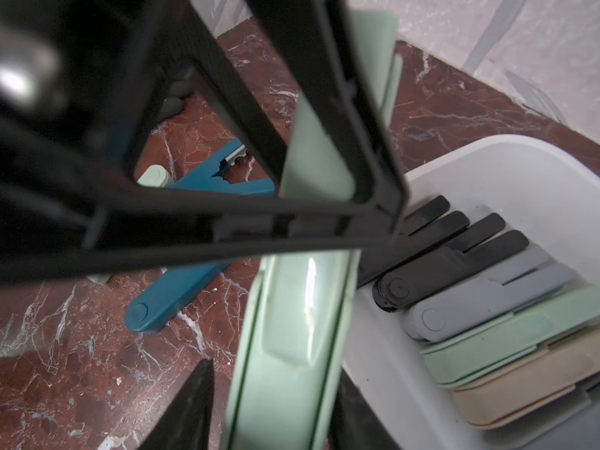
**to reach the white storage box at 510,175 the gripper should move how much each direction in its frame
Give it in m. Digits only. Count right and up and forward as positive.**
(0.228, 0.022, 0.171)

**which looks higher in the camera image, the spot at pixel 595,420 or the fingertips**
the fingertips

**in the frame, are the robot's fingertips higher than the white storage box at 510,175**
no

